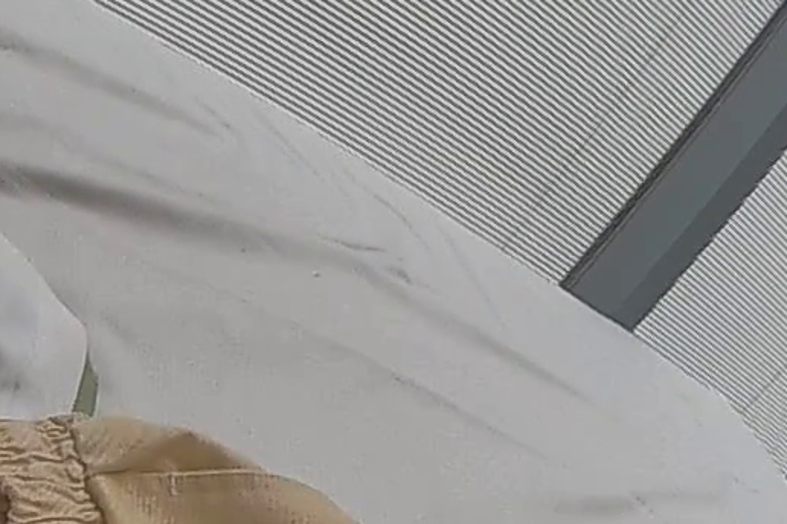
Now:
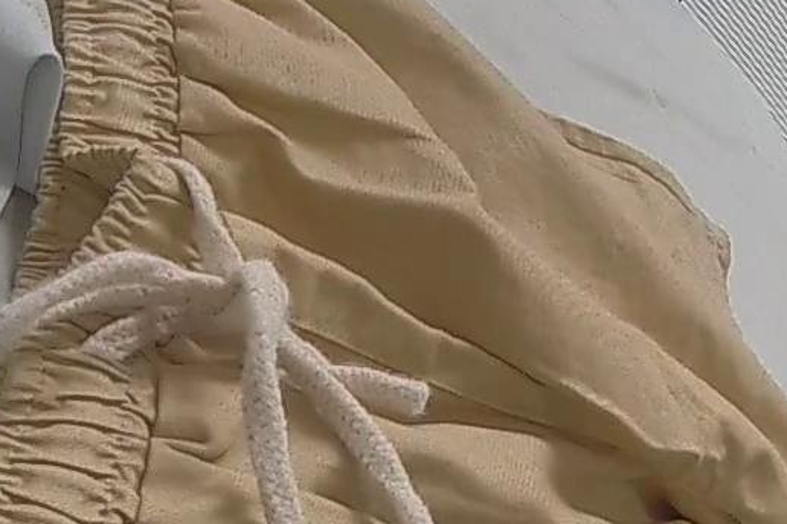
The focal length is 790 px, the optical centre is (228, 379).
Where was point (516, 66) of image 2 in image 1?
out of view
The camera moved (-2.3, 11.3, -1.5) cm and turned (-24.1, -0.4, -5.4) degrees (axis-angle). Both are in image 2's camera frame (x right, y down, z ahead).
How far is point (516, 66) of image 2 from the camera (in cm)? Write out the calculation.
Same point in image 1: out of view, so can't triangulate
Depth by eye ≈ 41.1 cm
